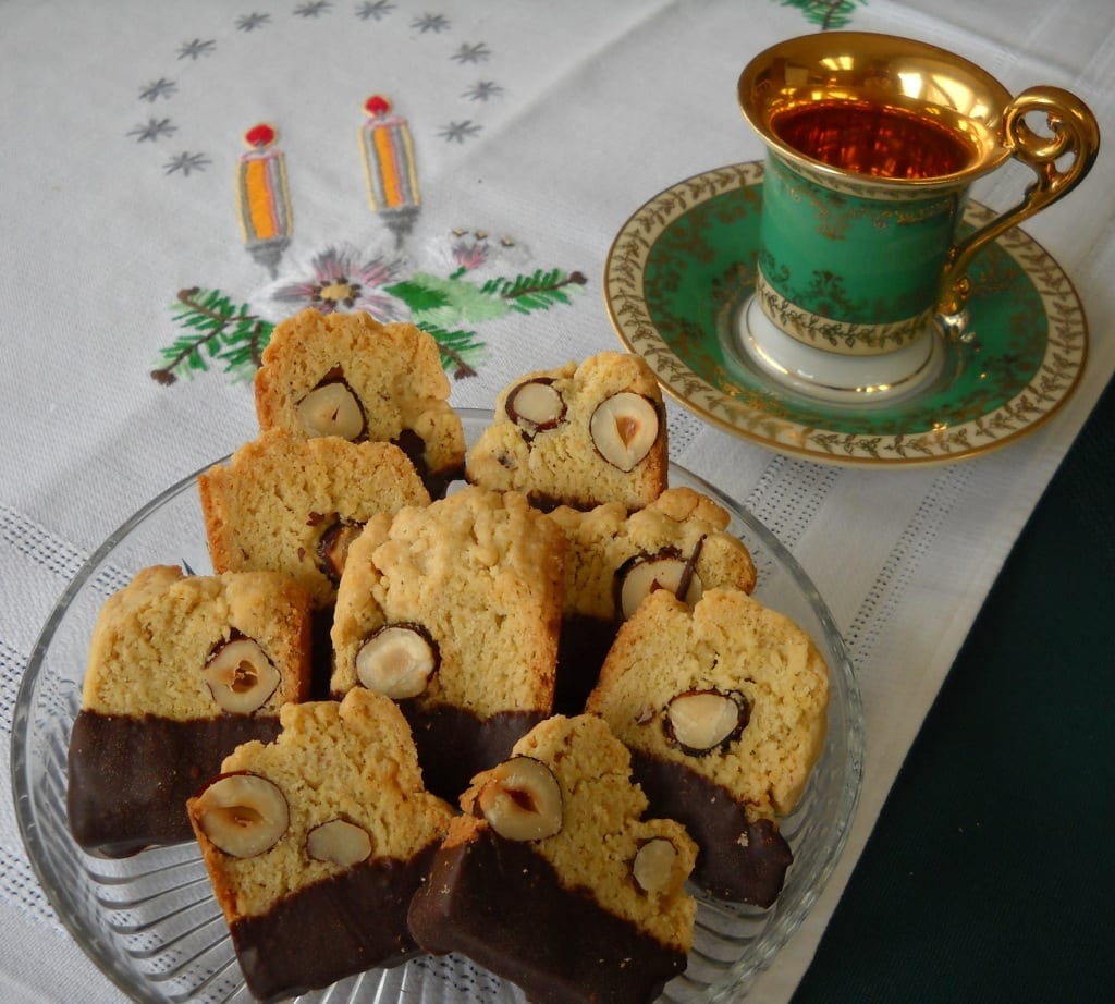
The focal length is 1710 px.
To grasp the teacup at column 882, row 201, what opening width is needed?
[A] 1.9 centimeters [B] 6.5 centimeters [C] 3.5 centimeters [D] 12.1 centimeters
B

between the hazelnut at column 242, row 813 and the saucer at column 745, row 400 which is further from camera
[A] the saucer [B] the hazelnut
A

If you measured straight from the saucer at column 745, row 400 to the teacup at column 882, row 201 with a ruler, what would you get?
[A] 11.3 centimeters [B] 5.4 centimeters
B

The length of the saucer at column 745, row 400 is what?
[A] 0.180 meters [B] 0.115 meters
B

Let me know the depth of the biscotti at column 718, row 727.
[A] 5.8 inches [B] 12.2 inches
B

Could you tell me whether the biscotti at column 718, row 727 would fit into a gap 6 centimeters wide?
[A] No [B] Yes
B

